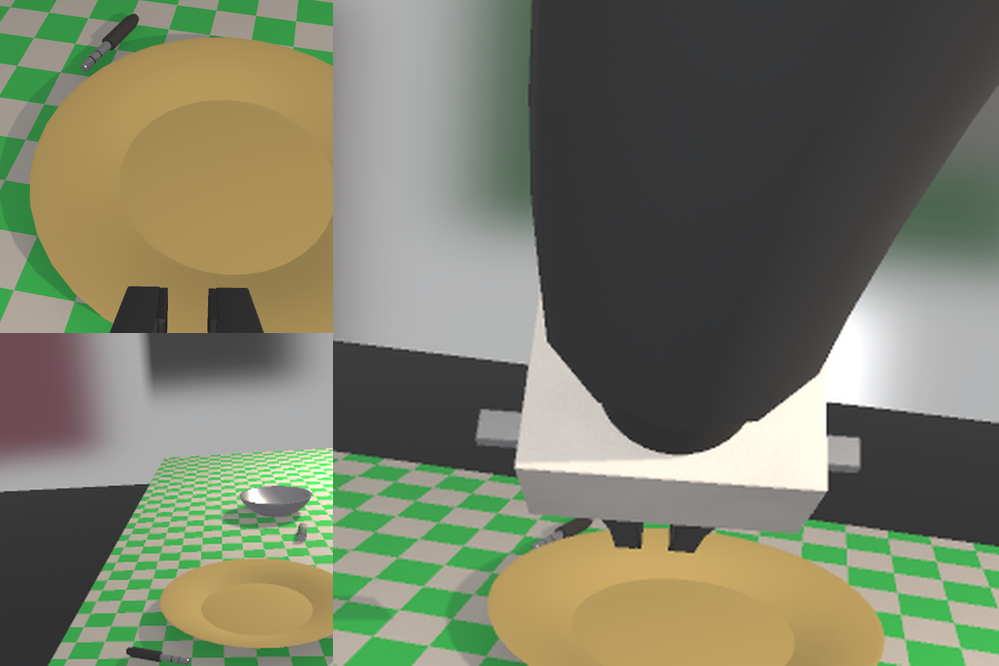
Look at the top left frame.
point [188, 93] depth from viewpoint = 13 inches
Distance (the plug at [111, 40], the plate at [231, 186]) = 6 inches
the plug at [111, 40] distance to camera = 14 inches
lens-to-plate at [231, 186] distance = 11 inches
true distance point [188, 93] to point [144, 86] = 1 inch
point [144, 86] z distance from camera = 13 inches
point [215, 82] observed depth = 13 inches
